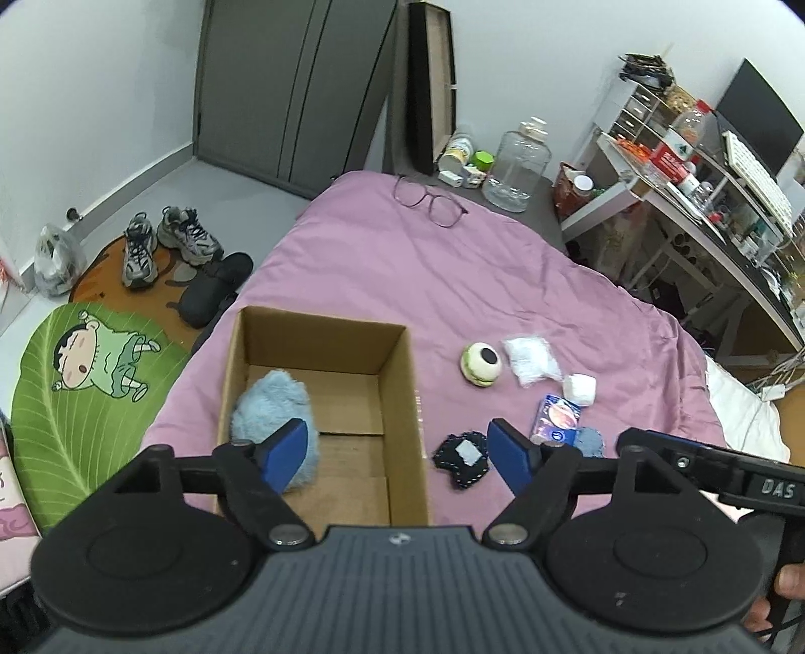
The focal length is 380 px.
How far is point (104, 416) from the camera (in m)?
0.67
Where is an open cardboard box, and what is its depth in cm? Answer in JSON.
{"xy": [403, 383], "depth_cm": 33.9}
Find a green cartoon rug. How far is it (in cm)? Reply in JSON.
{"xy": [86, 393], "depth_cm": 67.7}
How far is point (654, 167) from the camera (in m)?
0.56
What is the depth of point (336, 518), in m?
0.31
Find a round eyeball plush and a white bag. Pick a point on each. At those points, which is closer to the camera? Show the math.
Round eyeball plush: pixel (481, 363), depth ≈ 44.8 cm
White bag: pixel (531, 352), depth ≈ 49.6 cm
Comparison: 44.8 < 49.6
Closer: round eyeball plush
